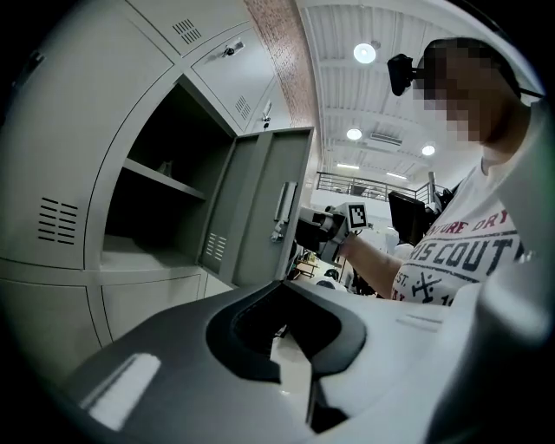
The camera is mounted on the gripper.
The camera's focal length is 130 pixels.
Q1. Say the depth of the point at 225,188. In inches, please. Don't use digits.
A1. Fourteen inches.

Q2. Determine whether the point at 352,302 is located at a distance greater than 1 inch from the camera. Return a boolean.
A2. True

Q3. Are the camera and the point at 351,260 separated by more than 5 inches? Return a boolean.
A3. True

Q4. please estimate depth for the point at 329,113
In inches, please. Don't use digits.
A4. One hundred fifty-seven inches.

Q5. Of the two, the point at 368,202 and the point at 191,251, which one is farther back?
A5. The point at 368,202.

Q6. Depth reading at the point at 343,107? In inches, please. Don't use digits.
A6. One hundred thirty-nine inches.

